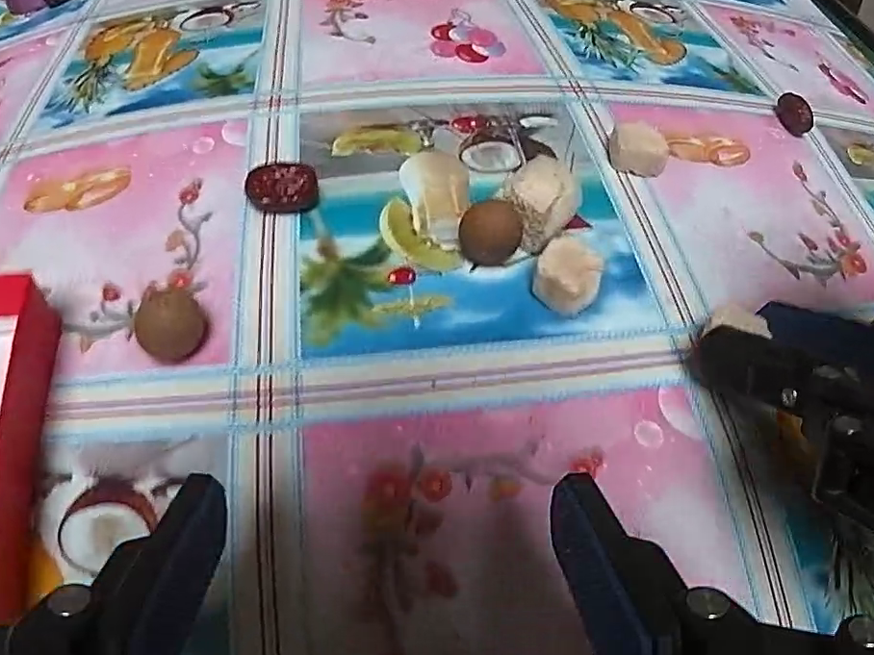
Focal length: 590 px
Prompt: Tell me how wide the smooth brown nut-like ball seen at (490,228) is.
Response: About 2.1cm.

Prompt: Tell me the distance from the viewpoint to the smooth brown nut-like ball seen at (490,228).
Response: 19.0cm from the camera.

